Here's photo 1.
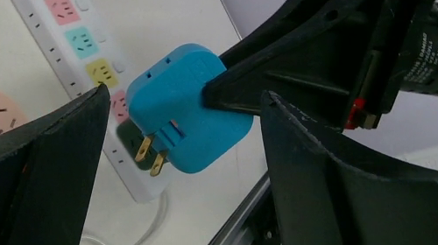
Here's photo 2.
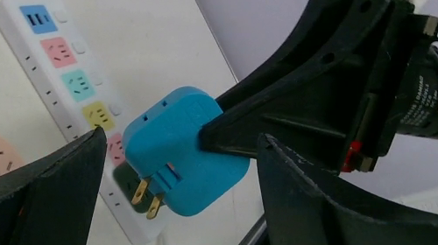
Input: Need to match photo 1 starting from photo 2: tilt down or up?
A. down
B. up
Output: A
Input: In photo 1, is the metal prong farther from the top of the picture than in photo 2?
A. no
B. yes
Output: A
